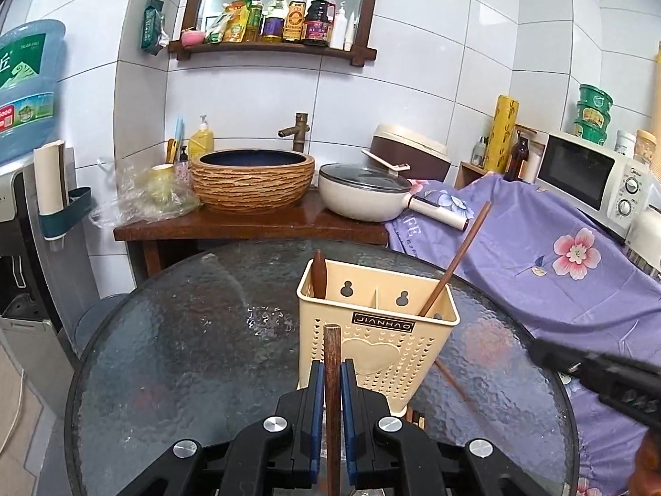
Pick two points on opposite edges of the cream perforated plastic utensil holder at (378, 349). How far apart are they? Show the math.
Actual span ≈ 13.5 cm
Edge pixels: (298, 313), (439, 354)
Apparent span = √((439 − 298)² + (354 − 313)²) = 147 px
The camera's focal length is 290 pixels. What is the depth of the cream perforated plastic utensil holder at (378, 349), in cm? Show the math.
Depth = focal length × actual span / apparent span = 290 × 13.5 / 147 = 26.6 cm
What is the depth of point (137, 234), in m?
0.67
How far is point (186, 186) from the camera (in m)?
0.75
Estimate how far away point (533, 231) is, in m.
0.78
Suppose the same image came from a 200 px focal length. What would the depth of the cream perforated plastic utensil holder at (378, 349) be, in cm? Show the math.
Depth = focal length × actual span / apparent span = 200 × 13.5 / 147 = 18.4 cm
